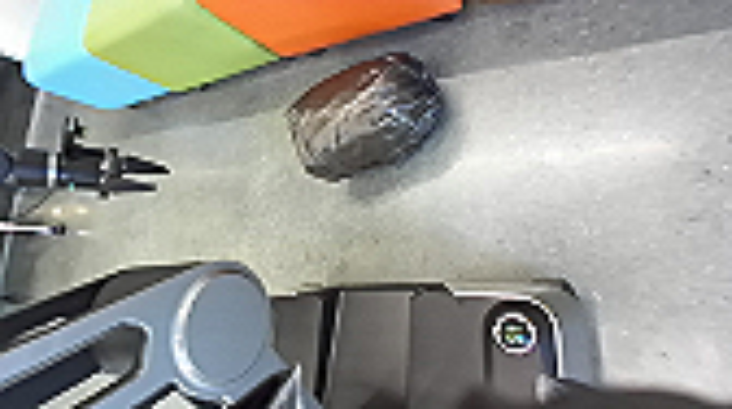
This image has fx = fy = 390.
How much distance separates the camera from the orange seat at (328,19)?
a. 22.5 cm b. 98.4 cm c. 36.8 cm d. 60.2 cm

b.

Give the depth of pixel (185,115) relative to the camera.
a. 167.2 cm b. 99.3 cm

a.

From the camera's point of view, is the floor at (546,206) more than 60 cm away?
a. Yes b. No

a.

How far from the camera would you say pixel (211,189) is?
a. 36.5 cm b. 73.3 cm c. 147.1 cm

c.

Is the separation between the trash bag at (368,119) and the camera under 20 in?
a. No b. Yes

a.

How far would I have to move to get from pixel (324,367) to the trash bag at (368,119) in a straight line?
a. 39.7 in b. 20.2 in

b.

